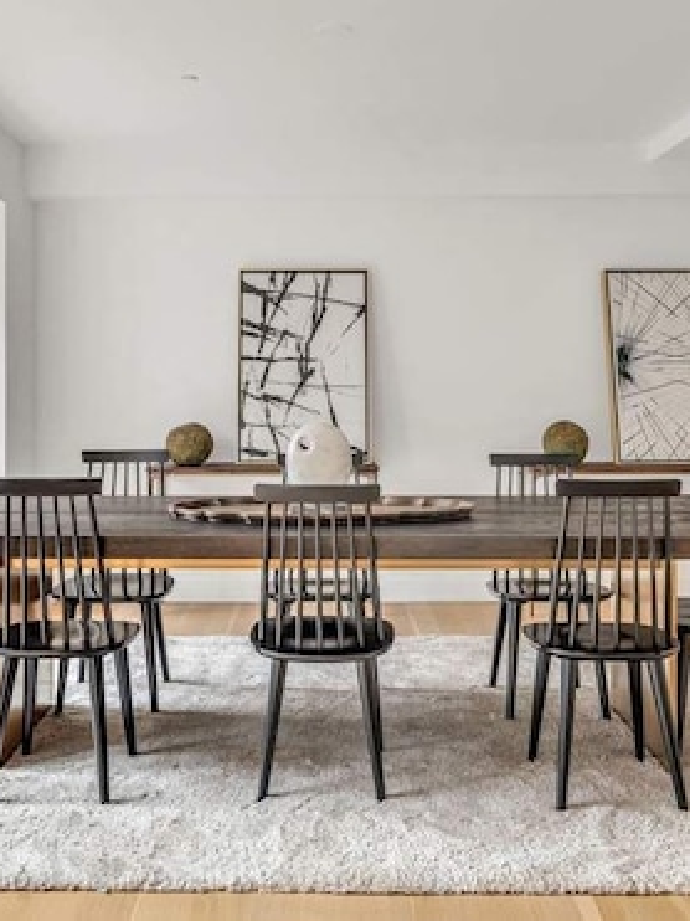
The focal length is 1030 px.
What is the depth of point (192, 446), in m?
5.684
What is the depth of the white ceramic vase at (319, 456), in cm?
359.2
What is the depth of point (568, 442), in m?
5.691
